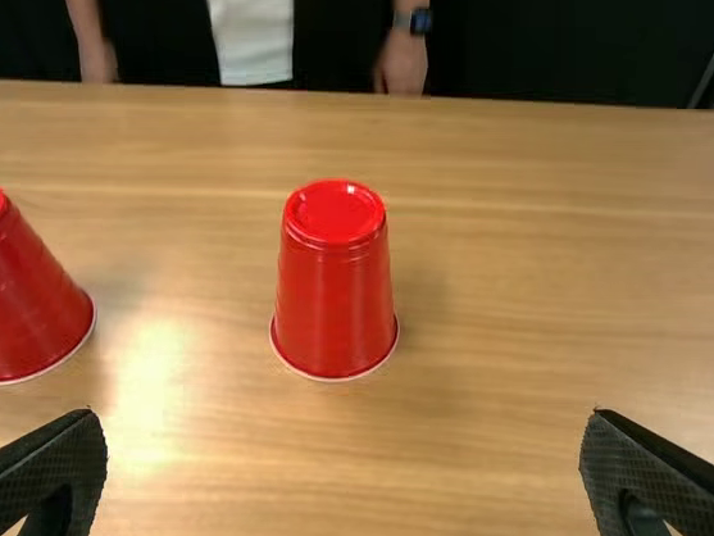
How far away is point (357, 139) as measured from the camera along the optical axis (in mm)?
577

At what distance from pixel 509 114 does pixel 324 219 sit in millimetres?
427

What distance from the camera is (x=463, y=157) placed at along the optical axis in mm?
555

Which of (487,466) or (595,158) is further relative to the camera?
(595,158)

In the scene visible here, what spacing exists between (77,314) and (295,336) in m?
0.167

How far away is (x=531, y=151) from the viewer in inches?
22.30

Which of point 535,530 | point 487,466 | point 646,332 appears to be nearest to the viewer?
point 535,530

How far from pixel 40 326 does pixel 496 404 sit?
1.030 ft

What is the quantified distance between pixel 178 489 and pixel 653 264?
0.415 metres

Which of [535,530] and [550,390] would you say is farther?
[550,390]

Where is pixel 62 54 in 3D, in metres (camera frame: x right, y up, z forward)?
(-0.453, 0.328, 0.733)

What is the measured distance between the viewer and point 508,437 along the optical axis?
1.053ft

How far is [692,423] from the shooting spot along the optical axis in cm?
33.3

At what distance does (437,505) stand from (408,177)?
331mm

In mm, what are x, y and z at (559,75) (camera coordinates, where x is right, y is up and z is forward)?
(332, 318, 815)

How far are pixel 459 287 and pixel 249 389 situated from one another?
0.613 feet

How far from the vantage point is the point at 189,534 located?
274 mm

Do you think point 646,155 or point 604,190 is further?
point 646,155

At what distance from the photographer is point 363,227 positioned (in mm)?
289

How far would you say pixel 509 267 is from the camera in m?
0.433

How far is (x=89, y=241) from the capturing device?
44.1cm

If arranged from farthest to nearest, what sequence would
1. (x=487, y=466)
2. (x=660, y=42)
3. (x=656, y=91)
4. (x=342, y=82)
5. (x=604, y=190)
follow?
1. (x=656, y=91)
2. (x=660, y=42)
3. (x=342, y=82)
4. (x=604, y=190)
5. (x=487, y=466)

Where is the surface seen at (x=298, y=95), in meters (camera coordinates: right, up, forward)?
(-0.078, 0.229, 0.652)
